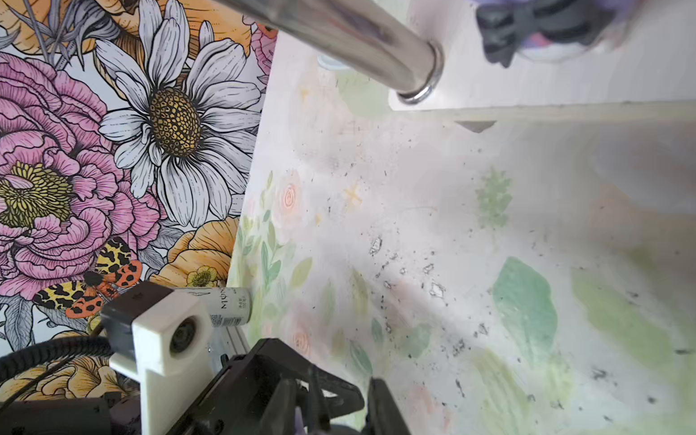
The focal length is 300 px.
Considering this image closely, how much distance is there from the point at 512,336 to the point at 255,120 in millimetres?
542

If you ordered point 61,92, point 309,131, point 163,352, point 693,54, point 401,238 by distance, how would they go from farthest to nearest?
point 61,92
point 309,131
point 401,238
point 163,352
point 693,54

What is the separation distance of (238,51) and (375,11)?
0.488 meters

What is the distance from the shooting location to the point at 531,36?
0.300 feet

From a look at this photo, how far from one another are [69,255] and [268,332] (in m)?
0.364

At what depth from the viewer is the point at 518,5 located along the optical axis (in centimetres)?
8.7

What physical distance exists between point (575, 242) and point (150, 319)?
0.709 ft

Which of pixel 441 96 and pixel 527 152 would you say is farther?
pixel 527 152

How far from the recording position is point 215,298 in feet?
1.454

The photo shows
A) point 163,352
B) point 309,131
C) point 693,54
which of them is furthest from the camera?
point 309,131

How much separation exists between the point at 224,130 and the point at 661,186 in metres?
0.569

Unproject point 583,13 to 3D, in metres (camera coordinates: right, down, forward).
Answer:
(0.058, -0.047, 0.079)

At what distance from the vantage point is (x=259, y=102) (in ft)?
1.880

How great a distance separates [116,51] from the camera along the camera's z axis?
43.8 cm

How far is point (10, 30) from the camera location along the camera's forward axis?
1.224 ft

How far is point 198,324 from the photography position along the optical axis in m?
0.169

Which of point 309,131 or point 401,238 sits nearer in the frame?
point 401,238

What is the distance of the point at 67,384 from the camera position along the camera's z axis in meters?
0.527

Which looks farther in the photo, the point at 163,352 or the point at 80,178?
the point at 80,178

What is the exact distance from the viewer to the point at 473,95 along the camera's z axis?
13.8cm

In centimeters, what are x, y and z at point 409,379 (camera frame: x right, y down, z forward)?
(4.5, 11.4, 22.6)

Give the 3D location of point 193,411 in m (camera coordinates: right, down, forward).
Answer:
(-0.095, 0.111, 0.177)

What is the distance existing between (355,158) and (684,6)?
0.766 ft
